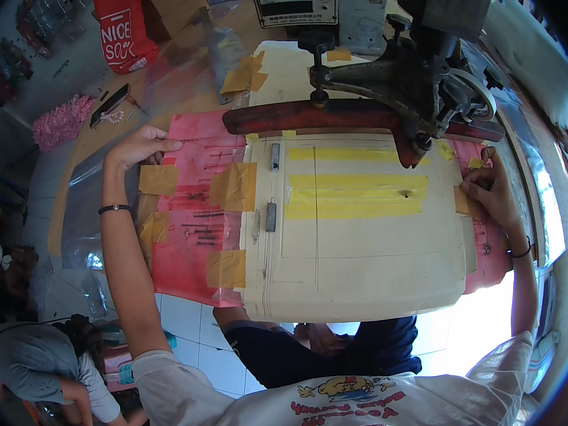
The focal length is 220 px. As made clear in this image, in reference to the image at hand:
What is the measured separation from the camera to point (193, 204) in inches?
11.68

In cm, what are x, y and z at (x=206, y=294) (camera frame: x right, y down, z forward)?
(-9.8, 10.5, 25.4)

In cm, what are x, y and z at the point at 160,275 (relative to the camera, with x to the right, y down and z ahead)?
(-17.9, 9.2, 27.2)

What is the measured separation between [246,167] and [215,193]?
5.7 centimetres

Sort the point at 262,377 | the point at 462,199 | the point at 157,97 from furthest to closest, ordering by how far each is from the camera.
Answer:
the point at 262,377 → the point at 157,97 → the point at 462,199

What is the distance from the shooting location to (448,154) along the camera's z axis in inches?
10.67

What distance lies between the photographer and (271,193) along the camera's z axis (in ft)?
0.938

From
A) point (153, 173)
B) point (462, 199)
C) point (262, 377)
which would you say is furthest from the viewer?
point (262, 377)

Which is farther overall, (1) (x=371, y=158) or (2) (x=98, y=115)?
(2) (x=98, y=115)

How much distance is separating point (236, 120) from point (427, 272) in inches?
12.51

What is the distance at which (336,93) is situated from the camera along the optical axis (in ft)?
0.762

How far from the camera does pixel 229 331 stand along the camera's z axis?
530 mm

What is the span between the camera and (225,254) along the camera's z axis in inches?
10.37

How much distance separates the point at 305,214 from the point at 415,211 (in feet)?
0.500

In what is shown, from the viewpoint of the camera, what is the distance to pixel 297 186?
286mm

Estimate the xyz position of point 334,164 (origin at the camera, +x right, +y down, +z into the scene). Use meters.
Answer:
(0.071, -0.066, 0.291)

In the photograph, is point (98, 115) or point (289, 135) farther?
point (98, 115)

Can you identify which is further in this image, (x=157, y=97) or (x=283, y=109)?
(x=157, y=97)

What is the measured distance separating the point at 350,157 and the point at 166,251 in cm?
29.6

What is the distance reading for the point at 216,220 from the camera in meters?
0.281

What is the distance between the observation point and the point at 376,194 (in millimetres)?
271

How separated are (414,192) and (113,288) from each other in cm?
44.2

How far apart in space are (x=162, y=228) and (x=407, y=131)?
0.364m
